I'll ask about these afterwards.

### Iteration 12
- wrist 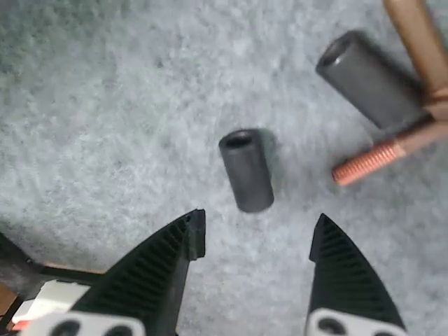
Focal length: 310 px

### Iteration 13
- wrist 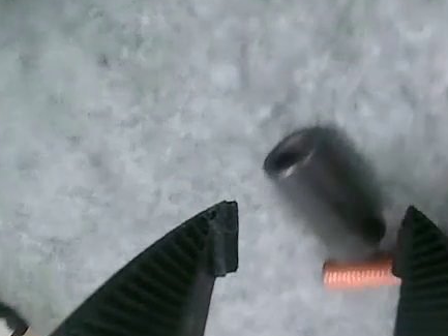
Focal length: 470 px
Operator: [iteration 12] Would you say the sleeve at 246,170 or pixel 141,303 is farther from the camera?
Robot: The sleeve at 246,170
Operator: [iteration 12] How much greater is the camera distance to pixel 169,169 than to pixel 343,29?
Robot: Around 3.9 centimetres
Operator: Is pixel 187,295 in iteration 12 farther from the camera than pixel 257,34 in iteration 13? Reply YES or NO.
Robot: YES
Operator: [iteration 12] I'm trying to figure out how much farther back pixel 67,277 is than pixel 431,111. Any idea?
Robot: Around 8.8 centimetres
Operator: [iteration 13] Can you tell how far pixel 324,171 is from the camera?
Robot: Around 11.3 centimetres
